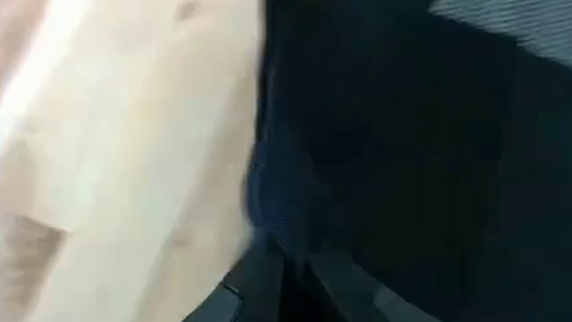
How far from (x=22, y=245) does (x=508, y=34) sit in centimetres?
27.8

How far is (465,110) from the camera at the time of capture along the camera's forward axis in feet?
0.800

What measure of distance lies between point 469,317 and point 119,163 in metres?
0.194

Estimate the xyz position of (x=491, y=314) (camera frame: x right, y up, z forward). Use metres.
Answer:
(0.105, -0.079, 0.230)

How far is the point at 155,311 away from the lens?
0.198 meters

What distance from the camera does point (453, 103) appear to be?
0.242 m

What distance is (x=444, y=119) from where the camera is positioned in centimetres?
23.9

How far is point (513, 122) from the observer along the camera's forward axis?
0.251 metres

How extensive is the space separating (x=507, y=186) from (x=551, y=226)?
3.3 centimetres

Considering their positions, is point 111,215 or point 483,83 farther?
point 483,83

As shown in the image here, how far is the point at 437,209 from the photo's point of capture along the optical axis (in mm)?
231

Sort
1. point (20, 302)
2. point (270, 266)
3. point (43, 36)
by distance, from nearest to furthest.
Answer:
point (270, 266) → point (20, 302) → point (43, 36)

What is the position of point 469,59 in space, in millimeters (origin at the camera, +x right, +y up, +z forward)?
(100, 55, 247)

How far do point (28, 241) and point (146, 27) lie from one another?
127 mm

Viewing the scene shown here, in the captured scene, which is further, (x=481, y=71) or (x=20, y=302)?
(x=481, y=71)

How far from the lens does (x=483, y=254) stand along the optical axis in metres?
0.234

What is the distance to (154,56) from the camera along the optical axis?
0.230 metres

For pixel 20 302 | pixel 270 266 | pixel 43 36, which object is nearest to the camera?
pixel 270 266

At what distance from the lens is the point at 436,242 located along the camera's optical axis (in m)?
0.228

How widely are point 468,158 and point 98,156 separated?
0.636 ft

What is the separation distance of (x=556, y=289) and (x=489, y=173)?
72 mm

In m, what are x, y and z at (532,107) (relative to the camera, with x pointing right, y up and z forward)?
(0.137, 0.030, 0.254)

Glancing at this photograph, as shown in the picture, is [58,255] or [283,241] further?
[58,255]
